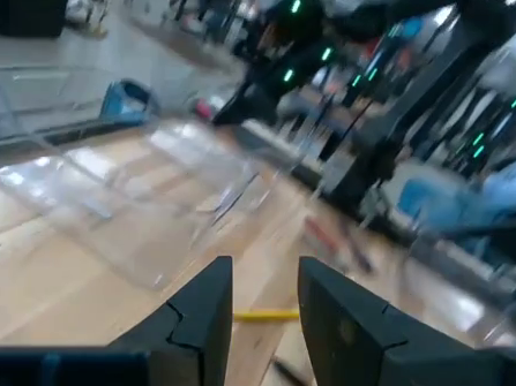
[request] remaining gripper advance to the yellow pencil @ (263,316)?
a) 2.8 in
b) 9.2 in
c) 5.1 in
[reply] b
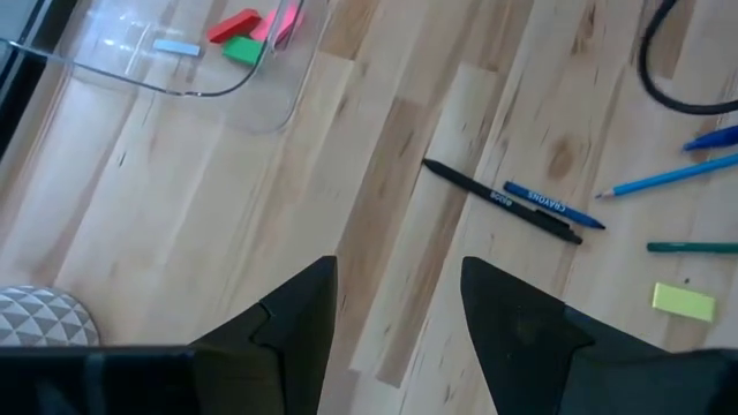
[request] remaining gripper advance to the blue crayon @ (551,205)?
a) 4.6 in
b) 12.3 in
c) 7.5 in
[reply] c
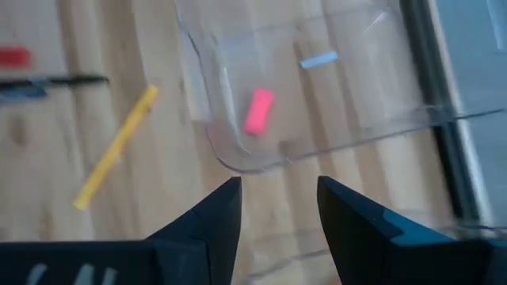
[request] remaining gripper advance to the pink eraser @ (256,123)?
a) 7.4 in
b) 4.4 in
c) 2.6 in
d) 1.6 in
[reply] a
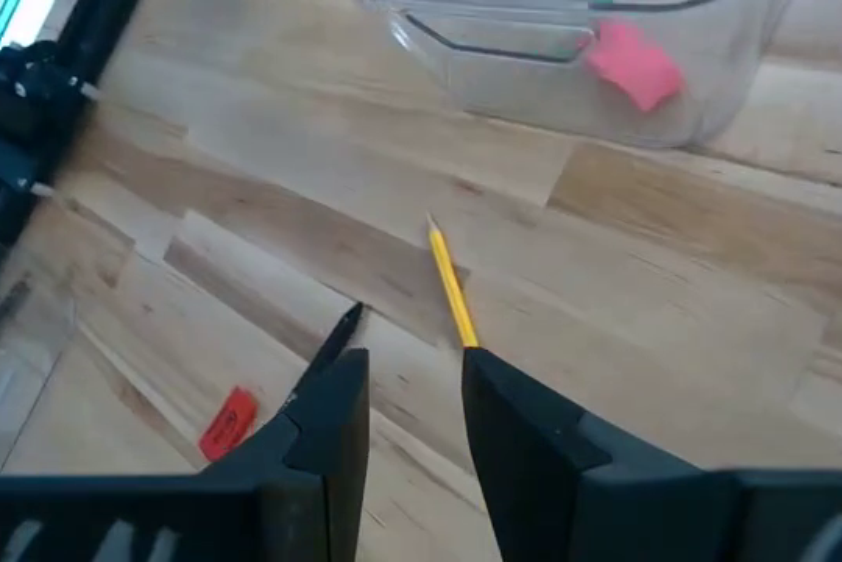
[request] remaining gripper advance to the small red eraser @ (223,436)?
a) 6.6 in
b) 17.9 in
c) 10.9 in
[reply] a
